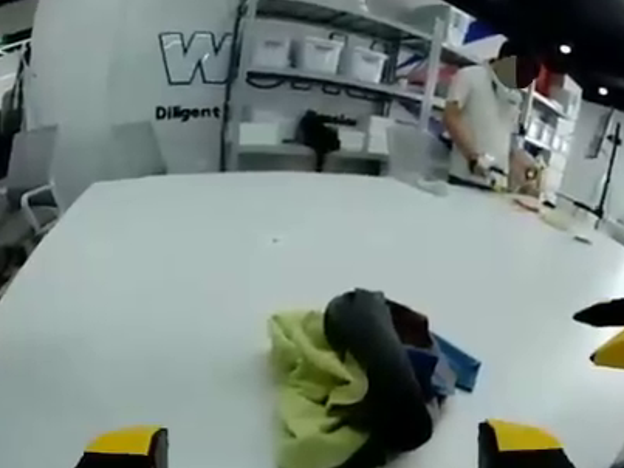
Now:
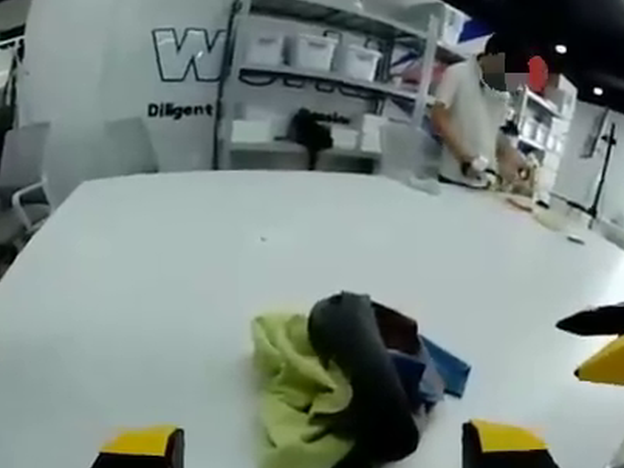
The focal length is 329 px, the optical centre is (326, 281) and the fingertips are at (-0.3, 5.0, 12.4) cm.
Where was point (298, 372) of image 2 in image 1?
[314, 367]
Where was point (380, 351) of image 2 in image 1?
[396, 346]
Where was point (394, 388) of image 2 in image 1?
[409, 381]
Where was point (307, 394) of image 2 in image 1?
[324, 387]
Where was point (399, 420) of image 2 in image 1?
[414, 411]
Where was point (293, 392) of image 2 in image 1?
[310, 386]
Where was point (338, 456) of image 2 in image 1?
[353, 448]
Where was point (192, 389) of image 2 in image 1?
[203, 388]
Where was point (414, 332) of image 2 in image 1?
[425, 328]
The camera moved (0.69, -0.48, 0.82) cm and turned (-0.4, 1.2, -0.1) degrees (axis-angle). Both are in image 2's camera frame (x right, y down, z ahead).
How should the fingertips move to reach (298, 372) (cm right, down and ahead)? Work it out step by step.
In image 1: (314, 367)
Lens distortion: small
Without the rotation = (314, 367) rotated by (0.4, -1.2, 0.1) degrees = (307, 365)
Parallax in x = 307 − 298 = 9 px, too small to triangulate
Depth by eye ≈ 24.7 cm
Right of the camera ≈ -2.2 cm
Down from the camera ≈ 7.1 cm
From the fingertips = (right, down, depth) − fingertips = (-2.2, 7.1, 24.7) − (-0.3, 5.0, 12.4) = (-1.9, 2.1, 12.3) cm
Would closing now pinch that exact spot? no
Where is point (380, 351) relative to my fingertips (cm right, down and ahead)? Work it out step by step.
In image 1: (396, 346)
Lens distortion: small
Without the rotation = (396, 346) rotated by (0.4, -1.2, 0.1) degrees = (389, 343)
Parallax in x = 389 − 380 = 9 px, too small to triangulate
Depth by eye ≈ 22.4 cm
Right of the camera = (x − centre x) × depth / focal length = (380 − 326) × 22.4 / 329 = 3.7 cm
Down from the camera = (y − centre y) × depth / focal length = (351 − 281) × 22.4 / 329 = 4.8 cm
From the fingertips = (right, down, depth) − fingertips = (3.7, 4.8, 22.4) − (-0.3, 5.0, 12.4) = (4.0, -0.2, 10.0) cm
Would closing now pinch that exact spot? no
